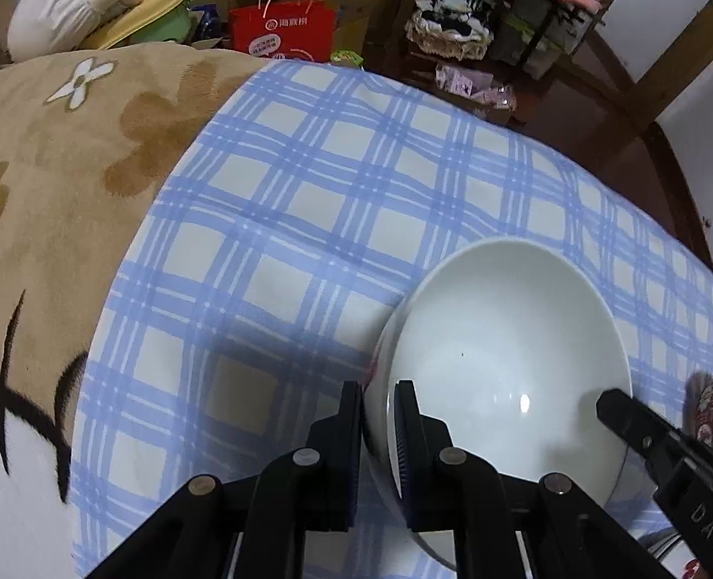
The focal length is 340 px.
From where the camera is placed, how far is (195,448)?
0.134 m

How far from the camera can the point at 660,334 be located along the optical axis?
20.6cm

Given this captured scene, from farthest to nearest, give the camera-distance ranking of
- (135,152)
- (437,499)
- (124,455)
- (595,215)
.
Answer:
(595,215), (135,152), (124,455), (437,499)

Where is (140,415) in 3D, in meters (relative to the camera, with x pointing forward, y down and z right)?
(0.136, 0.060, -0.108)

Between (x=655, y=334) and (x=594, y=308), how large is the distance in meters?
0.160

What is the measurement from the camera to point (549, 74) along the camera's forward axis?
1.184 m

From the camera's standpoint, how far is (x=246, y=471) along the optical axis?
5.13 inches

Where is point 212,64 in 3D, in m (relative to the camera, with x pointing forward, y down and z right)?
(0.223, -0.190, -0.124)

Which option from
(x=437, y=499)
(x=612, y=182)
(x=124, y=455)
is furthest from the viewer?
(x=612, y=182)

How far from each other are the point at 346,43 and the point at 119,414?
98.3 centimetres

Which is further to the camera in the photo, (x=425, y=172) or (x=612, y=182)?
(x=612, y=182)

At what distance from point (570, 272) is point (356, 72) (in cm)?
23.1

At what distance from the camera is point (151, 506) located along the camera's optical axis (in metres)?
0.120

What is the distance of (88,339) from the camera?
0.469 feet

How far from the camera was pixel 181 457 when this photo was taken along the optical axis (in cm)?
13.3

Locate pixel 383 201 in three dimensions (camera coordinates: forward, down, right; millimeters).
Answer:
(201, -54, 16)

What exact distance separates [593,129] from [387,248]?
1511 mm

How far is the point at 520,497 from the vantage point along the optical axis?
0.205 feet

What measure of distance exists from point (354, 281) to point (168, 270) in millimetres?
100

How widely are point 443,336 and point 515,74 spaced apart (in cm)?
140.9

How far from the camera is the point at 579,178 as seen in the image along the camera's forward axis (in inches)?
9.41

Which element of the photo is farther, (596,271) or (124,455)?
(596,271)

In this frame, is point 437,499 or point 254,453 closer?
point 437,499
